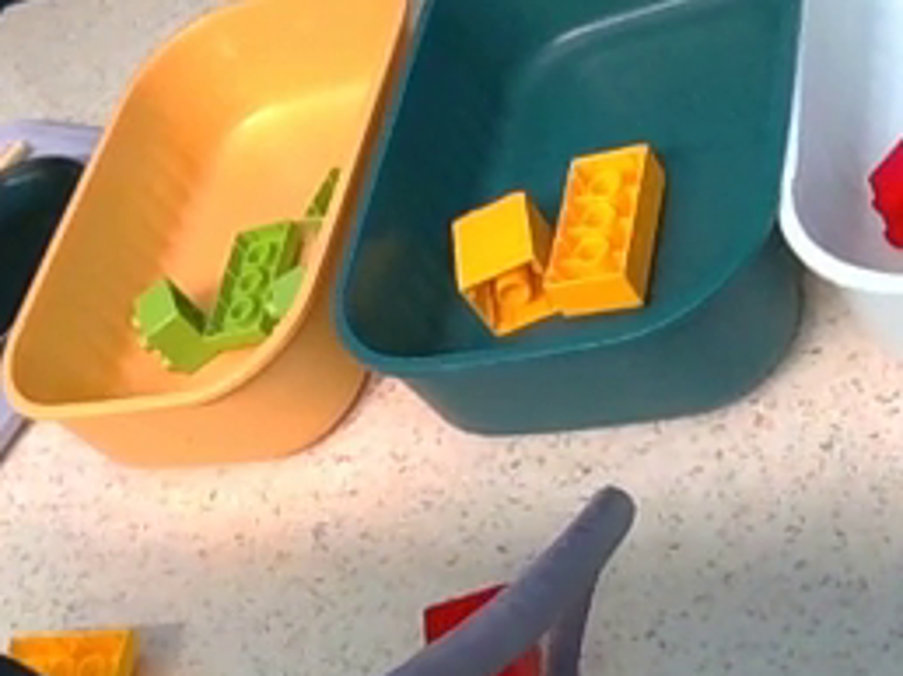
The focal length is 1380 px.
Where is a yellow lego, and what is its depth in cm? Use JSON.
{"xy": [614, 197], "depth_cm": 51.5}
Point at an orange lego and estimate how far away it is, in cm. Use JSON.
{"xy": [92, 660], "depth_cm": 52.9}
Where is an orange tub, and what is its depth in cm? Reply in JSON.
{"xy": [264, 99], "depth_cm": 70.3}
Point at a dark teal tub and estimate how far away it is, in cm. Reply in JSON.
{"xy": [628, 12], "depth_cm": 59.8}
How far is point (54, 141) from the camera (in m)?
0.817
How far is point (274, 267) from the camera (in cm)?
61.4
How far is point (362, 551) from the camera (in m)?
0.517
